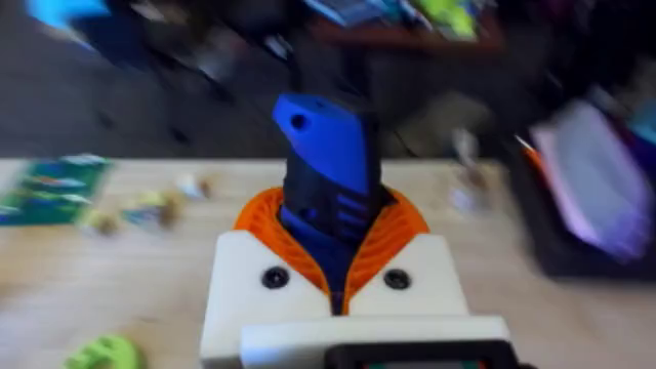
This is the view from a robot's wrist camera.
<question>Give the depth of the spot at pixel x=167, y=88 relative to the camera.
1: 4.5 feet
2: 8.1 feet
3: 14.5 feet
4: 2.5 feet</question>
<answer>2</answer>
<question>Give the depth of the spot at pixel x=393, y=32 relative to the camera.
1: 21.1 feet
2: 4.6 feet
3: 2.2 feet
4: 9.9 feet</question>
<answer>2</answer>
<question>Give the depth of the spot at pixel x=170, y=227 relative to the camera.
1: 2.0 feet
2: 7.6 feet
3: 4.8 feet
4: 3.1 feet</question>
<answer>1</answer>
